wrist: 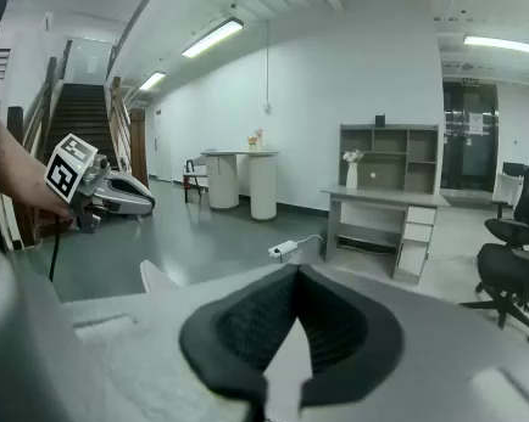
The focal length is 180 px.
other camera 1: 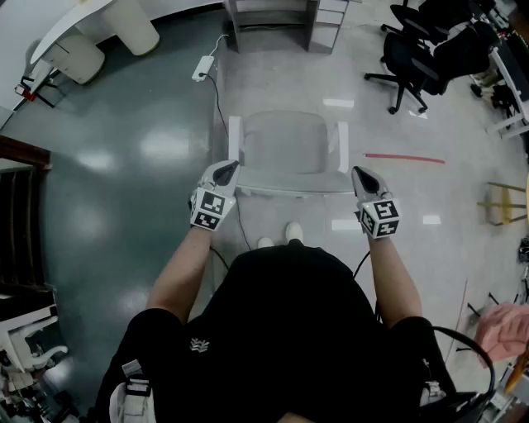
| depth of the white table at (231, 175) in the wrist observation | 2.46 meters. |
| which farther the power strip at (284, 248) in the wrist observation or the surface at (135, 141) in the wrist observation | The surface at (135, 141) in the wrist observation. |
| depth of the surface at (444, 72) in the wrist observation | 1.59 meters. |
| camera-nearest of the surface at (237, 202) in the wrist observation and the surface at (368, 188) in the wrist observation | The surface at (368, 188) in the wrist observation. |
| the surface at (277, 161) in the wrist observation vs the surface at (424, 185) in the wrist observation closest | The surface at (424, 185) in the wrist observation. |
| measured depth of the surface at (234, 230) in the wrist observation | 1.93 meters. |
